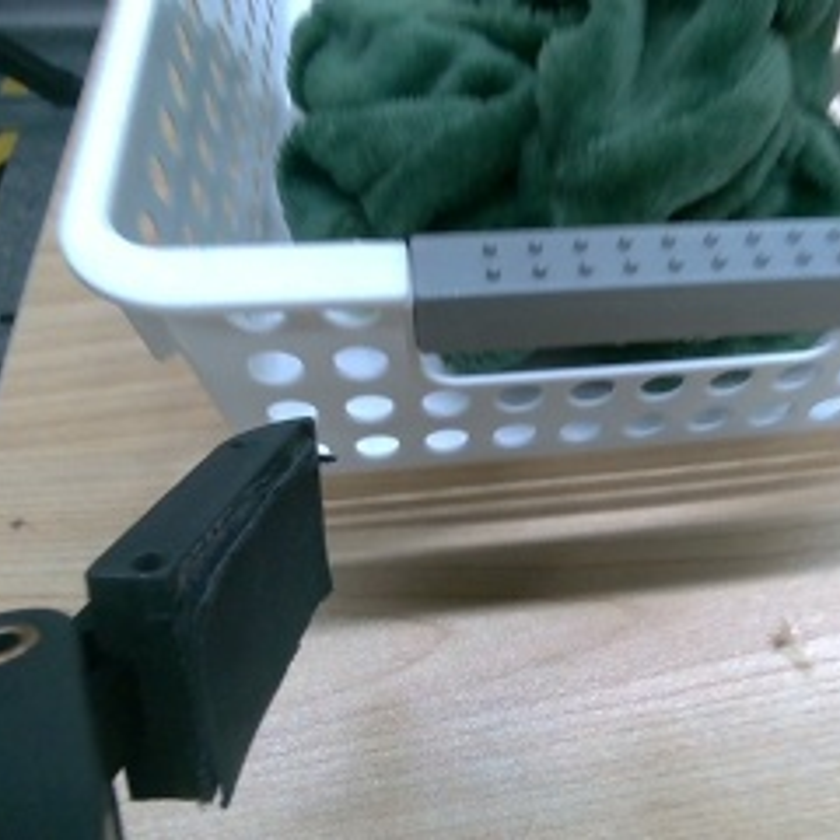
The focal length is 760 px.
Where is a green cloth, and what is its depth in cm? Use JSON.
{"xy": [505, 113], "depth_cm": 15.9}
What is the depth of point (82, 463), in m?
0.170
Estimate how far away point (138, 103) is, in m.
0.130
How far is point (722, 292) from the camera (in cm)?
10.9
